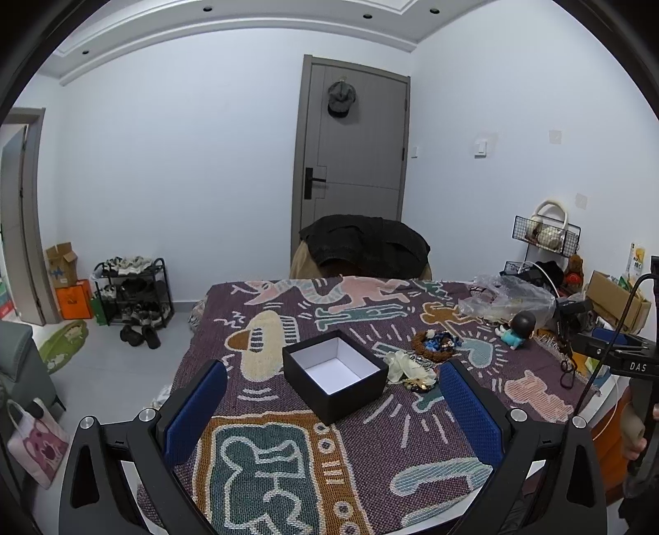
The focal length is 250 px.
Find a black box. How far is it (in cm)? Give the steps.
Pixel: (333, 372)
Edges: (296, 391), (369, 351)
Span in the image = sqrt((369 - 296)^2 + (391 - 351)^2) = 83 px
Real span: about 12.1 cm
Depth = focal length * real span / span in the image = 250 * 12.1 / 83 = 36.4 cm
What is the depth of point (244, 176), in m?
1.607
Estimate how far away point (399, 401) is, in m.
0.343
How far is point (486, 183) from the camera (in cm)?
107.3
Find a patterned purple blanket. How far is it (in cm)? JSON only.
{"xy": [266, 468], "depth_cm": 22.3}
